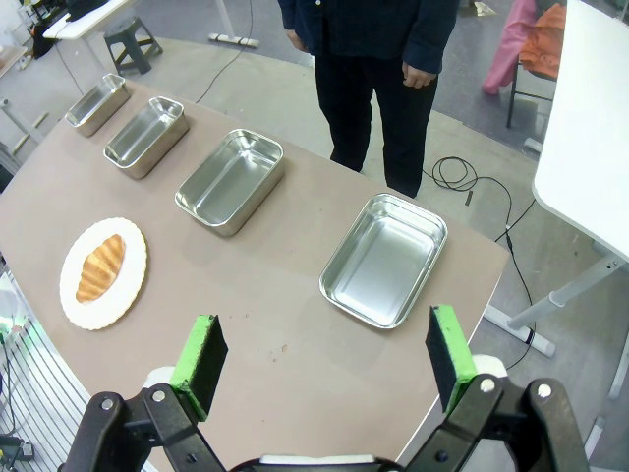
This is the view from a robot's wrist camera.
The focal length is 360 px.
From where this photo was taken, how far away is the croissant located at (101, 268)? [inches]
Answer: 22 inches
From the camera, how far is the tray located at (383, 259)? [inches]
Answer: 21 inches
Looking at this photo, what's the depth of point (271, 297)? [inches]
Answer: 21 inches
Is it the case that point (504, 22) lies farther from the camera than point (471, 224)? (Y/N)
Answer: Y
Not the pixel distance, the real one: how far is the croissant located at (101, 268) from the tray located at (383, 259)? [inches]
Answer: 19 inches
